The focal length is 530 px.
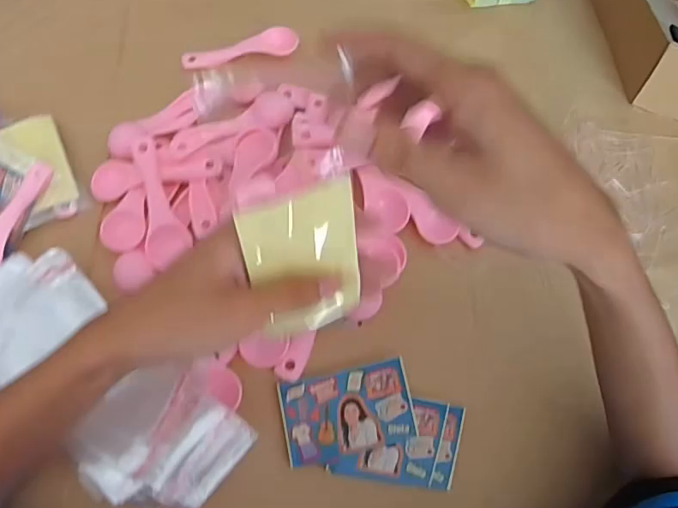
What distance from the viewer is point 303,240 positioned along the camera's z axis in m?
0.259

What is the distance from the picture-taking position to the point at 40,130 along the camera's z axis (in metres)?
0.393

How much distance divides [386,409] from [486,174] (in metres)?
0.207

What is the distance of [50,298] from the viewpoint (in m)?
0.343

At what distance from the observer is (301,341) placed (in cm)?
37.9

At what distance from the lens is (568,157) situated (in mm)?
212

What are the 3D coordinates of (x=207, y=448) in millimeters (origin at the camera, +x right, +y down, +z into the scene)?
(-78, 127, 317)

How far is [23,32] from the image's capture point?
0.463 m

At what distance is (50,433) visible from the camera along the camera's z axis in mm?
261

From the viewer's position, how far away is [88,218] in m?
0.398

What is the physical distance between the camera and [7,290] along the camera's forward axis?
0.340m

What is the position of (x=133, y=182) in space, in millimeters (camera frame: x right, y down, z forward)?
(-167, -59, 405)

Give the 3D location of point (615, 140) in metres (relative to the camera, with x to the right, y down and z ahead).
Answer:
(0.299, -0.107, 0.487)
